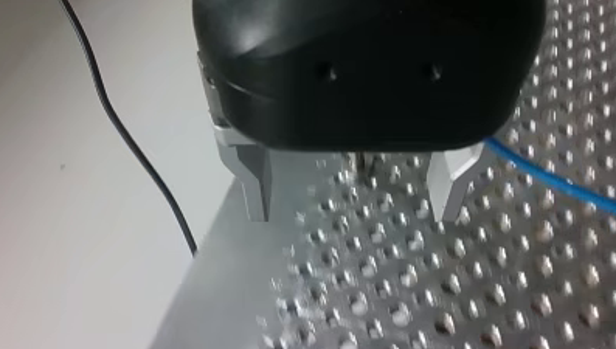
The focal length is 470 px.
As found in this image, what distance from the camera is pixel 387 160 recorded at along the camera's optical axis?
0.910 feet

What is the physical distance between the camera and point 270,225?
0.261 metres

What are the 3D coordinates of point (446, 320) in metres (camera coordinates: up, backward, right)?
(-0.067, -0.215, 0.064)

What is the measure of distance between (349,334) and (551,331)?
89 mm

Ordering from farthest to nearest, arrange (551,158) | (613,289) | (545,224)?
(551,158) > (545,224) > (613,289)

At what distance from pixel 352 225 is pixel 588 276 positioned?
0.376ft

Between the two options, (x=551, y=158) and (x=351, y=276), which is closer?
(x=351, y=276)

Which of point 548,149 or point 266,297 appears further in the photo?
point 548,149

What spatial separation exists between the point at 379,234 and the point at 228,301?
85 millimetres

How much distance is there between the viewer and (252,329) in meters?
0.226

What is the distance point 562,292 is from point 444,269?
5.3cm

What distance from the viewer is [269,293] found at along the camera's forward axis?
0.235 meters

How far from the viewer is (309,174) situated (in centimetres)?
27.9

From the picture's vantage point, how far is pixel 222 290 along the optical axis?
24.0cm

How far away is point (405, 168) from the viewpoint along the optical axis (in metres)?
0.272

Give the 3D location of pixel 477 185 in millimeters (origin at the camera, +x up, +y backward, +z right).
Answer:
(-6, -258, 93)

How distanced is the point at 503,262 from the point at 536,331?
3.5 centimetres

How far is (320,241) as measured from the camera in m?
0.252

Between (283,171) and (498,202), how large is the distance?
123 millimetres

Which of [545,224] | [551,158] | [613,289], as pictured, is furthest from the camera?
[551,158]

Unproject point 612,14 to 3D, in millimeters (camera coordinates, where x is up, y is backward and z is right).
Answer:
(111, -328, 212)

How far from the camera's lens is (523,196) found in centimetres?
25.0

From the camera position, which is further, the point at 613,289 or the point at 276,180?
the point at 276,180
